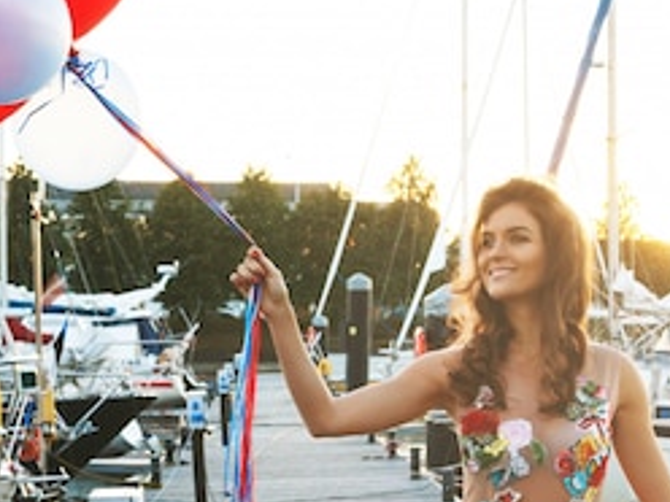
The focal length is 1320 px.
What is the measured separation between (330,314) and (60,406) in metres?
43.3

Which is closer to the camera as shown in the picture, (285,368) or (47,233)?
(285,368)

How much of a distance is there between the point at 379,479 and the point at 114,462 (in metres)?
4.67

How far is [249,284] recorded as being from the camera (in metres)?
2.86

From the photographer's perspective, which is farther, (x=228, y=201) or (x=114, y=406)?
(x=228, y=201)

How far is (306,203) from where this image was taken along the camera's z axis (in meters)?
60.3

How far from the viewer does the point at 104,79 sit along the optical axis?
403 centimetres

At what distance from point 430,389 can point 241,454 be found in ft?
1.85

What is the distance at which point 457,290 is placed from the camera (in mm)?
2814

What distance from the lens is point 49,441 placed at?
1224 cm

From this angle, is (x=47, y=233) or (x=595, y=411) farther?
(x=47, y=233)

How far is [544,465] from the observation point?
267 centimetres

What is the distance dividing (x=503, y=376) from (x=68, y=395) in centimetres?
1479

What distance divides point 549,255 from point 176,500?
10495 millimetres

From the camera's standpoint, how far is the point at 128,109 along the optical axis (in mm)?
4222

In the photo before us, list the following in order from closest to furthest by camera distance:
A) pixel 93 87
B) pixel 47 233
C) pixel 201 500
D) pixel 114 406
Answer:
pixel 93 87
pixel 201 500
pixel 114 406
pixel 47 233

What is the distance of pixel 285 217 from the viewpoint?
58431mm

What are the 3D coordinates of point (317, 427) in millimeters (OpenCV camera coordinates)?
(-37, 369, 2755)

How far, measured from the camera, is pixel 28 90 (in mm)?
3477

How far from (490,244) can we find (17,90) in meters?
1.42

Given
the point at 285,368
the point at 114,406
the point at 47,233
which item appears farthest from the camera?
the point at 47,233

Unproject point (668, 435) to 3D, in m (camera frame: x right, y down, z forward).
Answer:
(3.02, 1.69, 12.40)

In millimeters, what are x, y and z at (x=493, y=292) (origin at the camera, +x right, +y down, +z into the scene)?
(315, 85, 2706)
